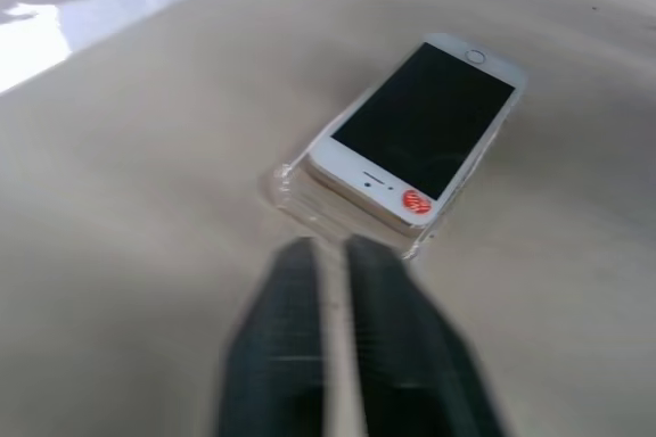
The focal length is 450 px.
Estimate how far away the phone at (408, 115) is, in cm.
18.6
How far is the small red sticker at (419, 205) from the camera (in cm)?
16.0
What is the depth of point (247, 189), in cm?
16.0
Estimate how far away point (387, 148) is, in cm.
17.1
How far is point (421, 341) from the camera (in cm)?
6.5
